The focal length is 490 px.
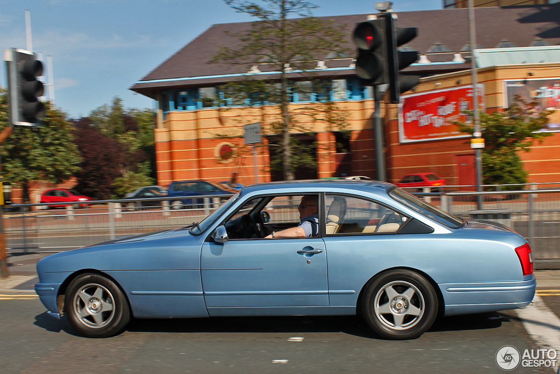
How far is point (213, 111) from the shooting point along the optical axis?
119ft

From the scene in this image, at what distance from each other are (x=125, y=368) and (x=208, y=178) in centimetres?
3364

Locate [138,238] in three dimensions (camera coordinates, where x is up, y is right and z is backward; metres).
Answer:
(-0.52, -1.43, -4.94)

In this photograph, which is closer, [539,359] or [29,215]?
[539,359]

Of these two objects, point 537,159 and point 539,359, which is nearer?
point 539,359

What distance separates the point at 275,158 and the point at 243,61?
3.48 m

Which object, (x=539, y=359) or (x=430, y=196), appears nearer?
(x=539, y=359)

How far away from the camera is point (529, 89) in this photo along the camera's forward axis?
25.4 meters

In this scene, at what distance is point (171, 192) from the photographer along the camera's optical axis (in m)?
27.3

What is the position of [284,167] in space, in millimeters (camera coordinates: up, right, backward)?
(673, 155, -16500)

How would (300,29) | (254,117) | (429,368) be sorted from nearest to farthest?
(429,368) < (300,29) < (254,117)

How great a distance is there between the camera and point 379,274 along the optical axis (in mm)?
4312

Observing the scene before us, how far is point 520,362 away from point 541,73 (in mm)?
25549

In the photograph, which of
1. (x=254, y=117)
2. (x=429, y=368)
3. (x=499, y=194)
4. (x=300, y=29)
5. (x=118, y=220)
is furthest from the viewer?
(x=254, y=117)

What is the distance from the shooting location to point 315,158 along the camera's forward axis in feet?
58.8

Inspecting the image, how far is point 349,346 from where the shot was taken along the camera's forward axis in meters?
4.25

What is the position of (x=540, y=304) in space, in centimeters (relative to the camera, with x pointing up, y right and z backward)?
(-128, 284, -531)

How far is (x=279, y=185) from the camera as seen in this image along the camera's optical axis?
4.82 m

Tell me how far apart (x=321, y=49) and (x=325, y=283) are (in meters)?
11.7

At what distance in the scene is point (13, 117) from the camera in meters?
7.47

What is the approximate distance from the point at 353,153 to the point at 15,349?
112 feet

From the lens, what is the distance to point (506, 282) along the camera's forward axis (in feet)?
13.8

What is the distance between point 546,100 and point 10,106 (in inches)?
1000
